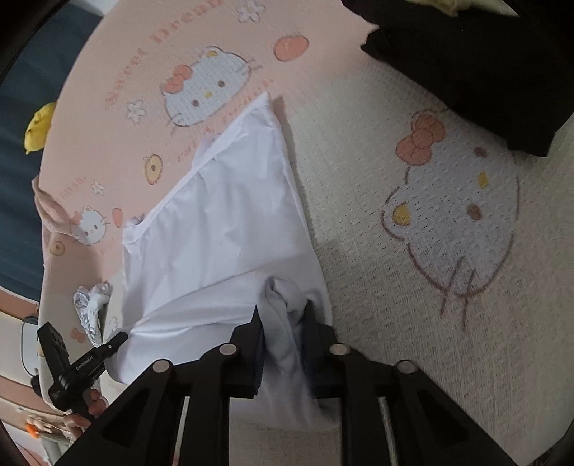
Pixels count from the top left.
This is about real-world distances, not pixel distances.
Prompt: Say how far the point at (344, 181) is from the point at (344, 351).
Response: 10.8 cm

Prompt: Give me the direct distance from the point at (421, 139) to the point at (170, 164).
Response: 39.2 cm

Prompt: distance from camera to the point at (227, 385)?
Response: 6.3 cm

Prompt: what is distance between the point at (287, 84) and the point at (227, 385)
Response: 30.5 cm

